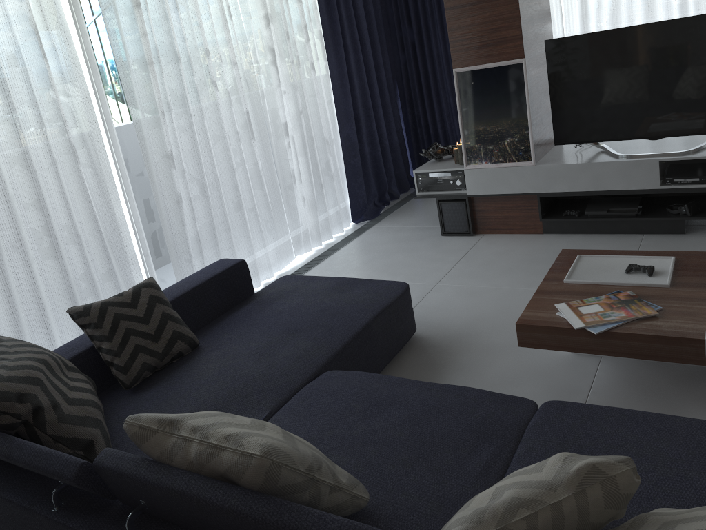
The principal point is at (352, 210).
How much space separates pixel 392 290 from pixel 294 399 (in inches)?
37.8

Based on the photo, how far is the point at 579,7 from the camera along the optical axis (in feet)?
16.6

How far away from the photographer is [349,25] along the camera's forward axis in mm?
5250

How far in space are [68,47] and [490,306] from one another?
258cm

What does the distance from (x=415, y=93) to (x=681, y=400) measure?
4155 mm

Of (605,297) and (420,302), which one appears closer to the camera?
(605,297)

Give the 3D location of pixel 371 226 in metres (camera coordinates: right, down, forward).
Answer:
(0.16, 0.13, 5.17)

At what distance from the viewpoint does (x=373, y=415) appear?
6.51 feet

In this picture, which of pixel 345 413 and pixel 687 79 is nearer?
pixel 345 413

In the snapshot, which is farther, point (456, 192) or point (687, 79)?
point (456, 192)

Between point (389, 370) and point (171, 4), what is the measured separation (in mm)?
2470

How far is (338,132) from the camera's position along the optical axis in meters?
5.12

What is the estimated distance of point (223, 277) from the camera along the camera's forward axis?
311 centimetres

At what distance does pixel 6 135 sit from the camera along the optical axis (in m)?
2.85

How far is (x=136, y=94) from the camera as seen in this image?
11.3 ft

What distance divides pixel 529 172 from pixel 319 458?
3052 mm

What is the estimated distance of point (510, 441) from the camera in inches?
69.2

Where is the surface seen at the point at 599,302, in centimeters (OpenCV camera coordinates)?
(95, 36, 236)

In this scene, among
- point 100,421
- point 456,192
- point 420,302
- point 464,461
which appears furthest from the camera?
point 456,192

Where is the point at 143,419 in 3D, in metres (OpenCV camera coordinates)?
(-0.51, 0.51, 1.48)

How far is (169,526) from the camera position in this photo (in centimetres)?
147

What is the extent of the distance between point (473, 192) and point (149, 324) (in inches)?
100

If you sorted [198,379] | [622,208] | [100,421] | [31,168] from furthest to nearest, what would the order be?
[622,208], [31,168], [198,379], [100,421]
